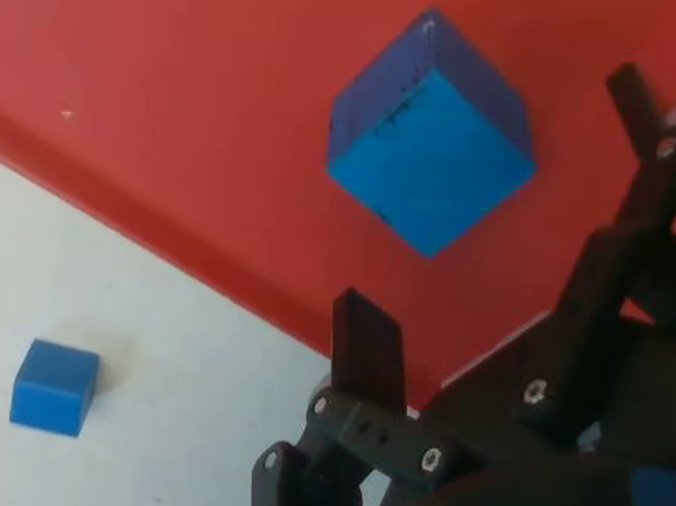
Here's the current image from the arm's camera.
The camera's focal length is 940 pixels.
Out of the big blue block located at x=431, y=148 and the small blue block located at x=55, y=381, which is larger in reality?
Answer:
The big blue block.
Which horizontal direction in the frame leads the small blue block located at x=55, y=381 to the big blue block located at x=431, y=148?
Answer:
Right.
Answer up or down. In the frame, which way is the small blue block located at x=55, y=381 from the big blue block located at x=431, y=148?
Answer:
Down.
